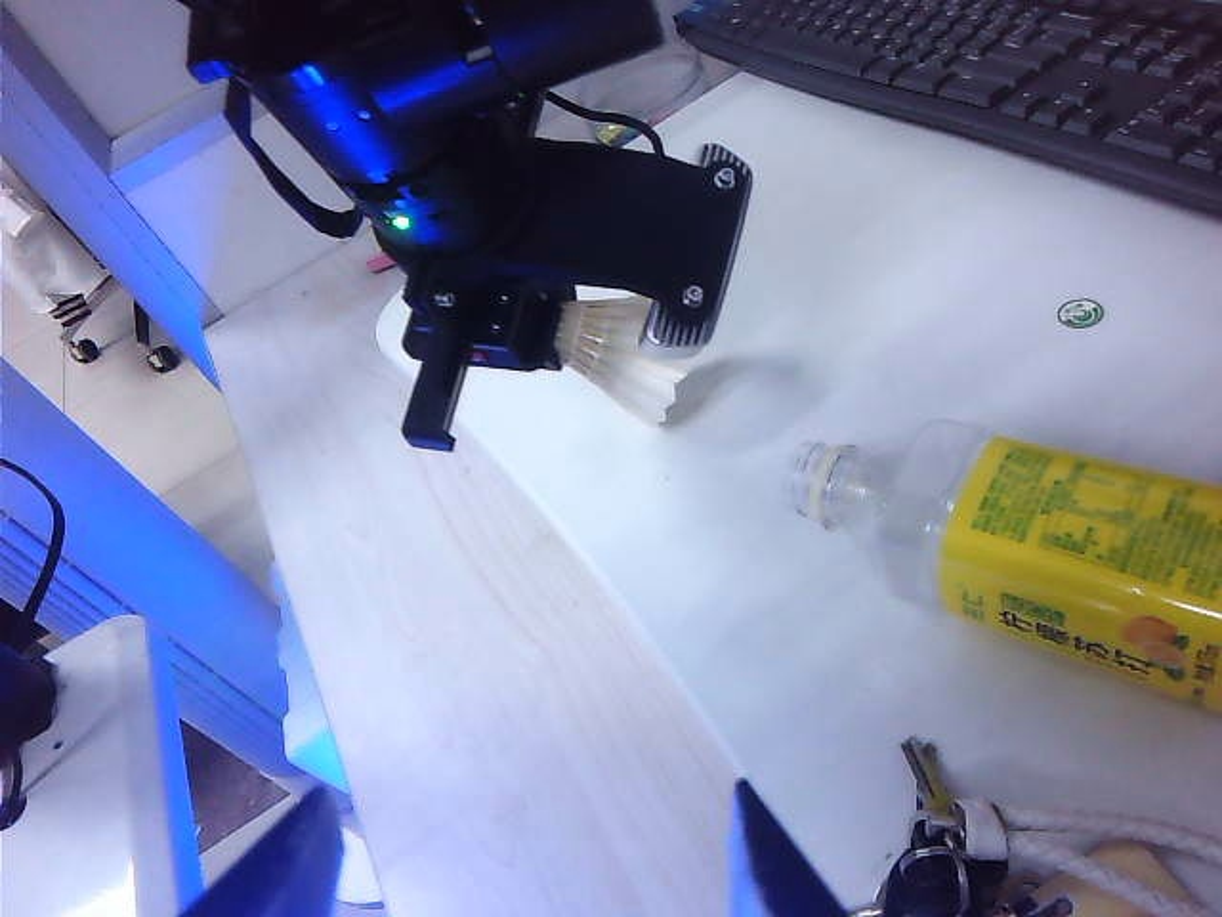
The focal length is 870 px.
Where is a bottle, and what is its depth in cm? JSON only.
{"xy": [1079, 554], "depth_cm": 25.3}
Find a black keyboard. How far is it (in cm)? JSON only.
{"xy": [1096, 86], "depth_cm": 44.3}
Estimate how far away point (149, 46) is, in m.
0.652
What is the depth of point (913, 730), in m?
0.293
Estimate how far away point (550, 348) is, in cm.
33.0
